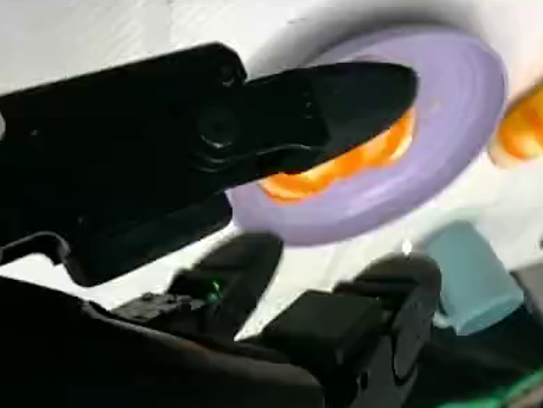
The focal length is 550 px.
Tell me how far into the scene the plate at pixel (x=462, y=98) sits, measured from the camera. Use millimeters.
approximately 364 millimeters
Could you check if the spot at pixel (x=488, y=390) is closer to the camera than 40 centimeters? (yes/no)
no
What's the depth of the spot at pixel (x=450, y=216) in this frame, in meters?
approximately 0.525 meters
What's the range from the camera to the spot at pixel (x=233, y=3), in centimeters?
approximately 26.2 centimeters
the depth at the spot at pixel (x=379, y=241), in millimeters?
approximately 512 millimeters
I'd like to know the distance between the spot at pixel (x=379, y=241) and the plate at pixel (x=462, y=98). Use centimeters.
approximately 18.4 centimeters
